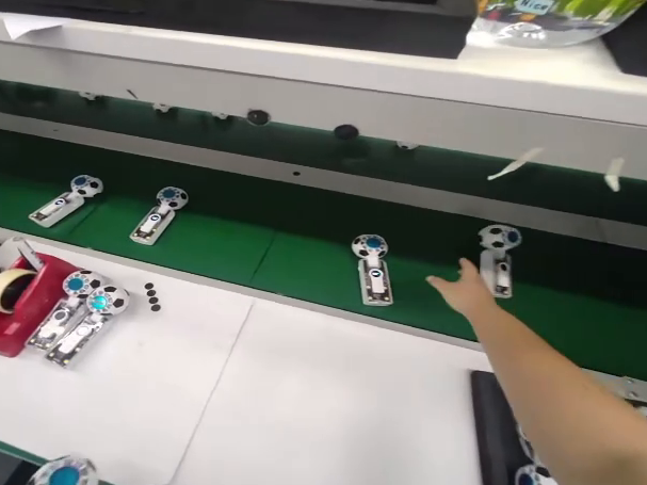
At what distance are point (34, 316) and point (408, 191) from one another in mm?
822

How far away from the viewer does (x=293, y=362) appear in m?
0.541

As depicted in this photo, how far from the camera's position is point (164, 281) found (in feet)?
1.934

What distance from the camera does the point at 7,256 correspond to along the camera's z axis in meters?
0.560

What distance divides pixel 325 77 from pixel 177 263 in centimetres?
55.8

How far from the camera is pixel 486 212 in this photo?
2.795ft

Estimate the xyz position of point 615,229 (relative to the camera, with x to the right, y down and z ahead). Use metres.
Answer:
(0.667, -0.047, 0.951)

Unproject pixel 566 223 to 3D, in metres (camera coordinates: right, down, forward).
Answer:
(0.520, -0.061, 0.871)

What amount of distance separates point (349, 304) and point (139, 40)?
56.9 centimetres

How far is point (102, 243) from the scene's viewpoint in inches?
24.93

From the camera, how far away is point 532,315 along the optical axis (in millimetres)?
786

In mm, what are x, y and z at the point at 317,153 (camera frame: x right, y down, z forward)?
(-26, -403, 1141)

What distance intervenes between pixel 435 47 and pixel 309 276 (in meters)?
0.528

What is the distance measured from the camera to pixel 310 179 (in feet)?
2.693

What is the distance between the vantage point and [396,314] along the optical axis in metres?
0.637

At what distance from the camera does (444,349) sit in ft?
2.008

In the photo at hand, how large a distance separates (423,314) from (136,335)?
494 mm
